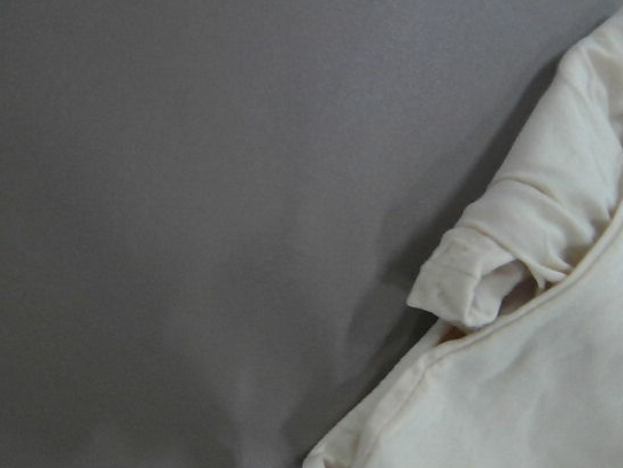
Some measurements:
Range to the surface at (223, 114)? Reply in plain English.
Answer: The surface at (223, 114) is at a depth of 16.0 cm.
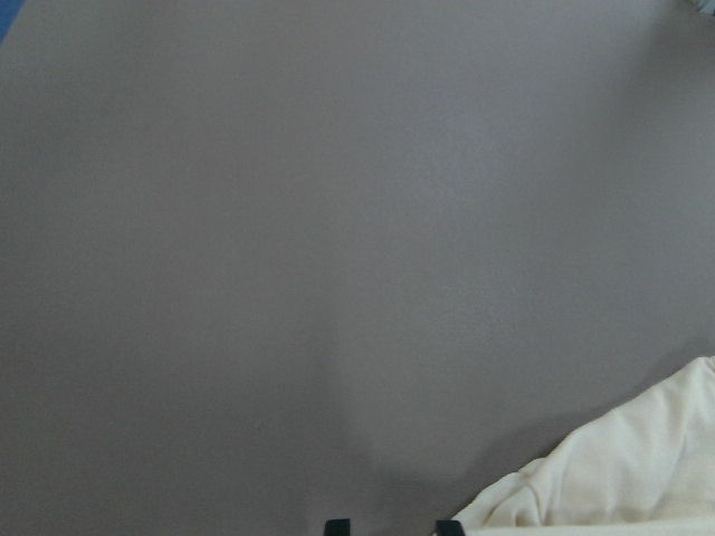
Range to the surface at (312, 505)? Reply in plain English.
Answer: The surface at (312, 505) is at a depth of 17.5 cm.
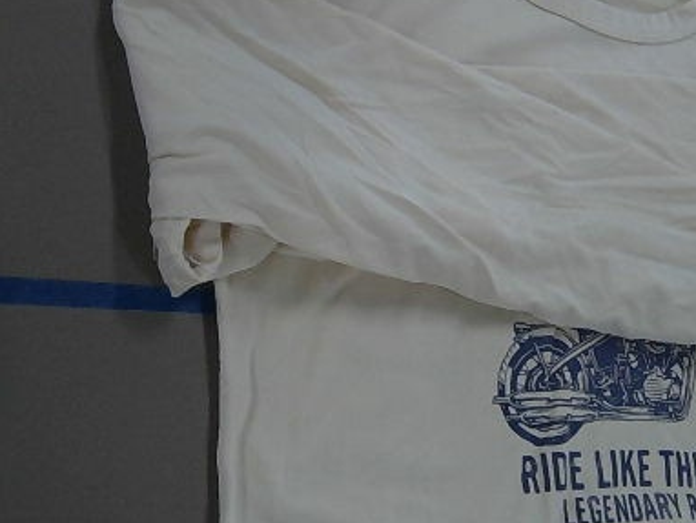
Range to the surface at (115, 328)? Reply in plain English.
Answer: The surface at (115, 328) is at a depth of 32.0 cm.
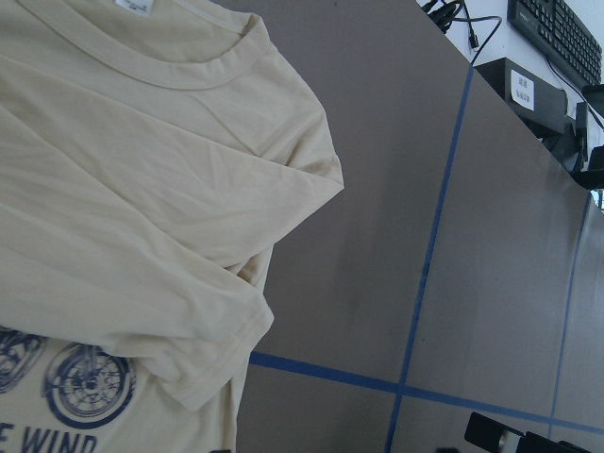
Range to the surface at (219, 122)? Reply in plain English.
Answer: The surface at (219, 122) is at a depth of 32.5 cm.
